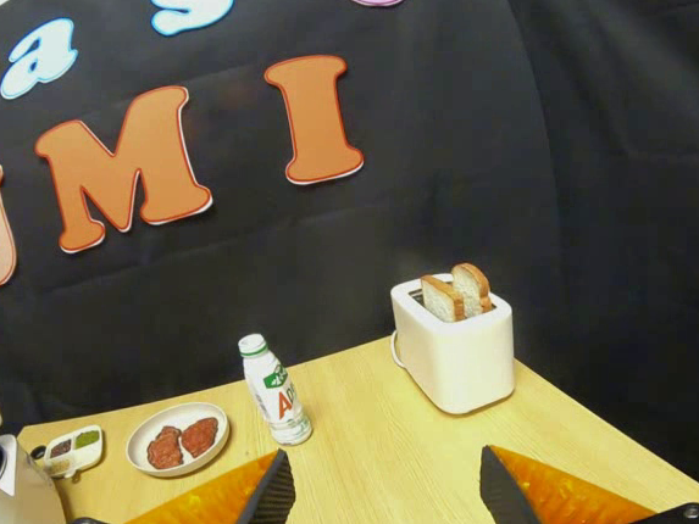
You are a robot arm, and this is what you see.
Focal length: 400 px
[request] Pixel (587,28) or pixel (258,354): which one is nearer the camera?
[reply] pixel (258,354)
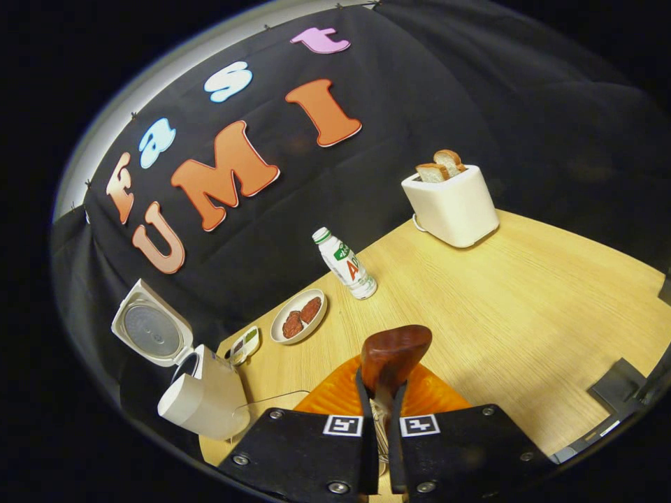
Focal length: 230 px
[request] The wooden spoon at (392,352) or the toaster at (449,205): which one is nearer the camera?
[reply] the wooden spoon
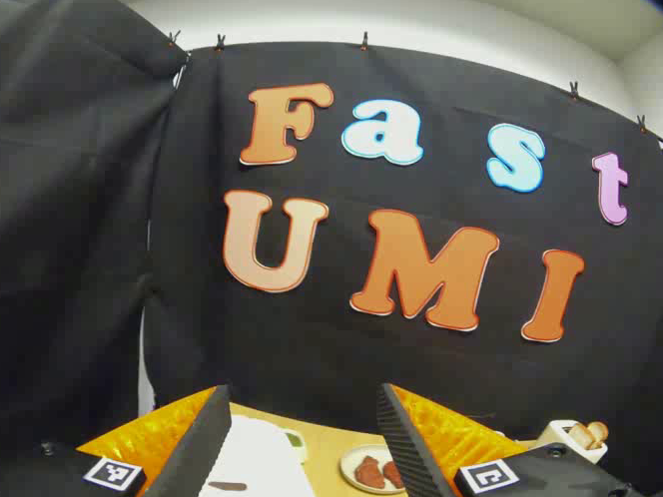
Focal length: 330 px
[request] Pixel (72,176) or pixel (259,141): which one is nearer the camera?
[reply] pixel (72,176)
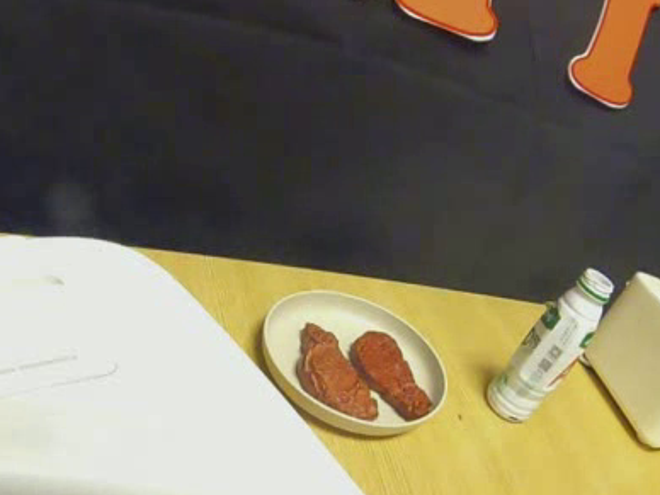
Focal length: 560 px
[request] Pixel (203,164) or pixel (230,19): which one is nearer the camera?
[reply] pixel (230,19)
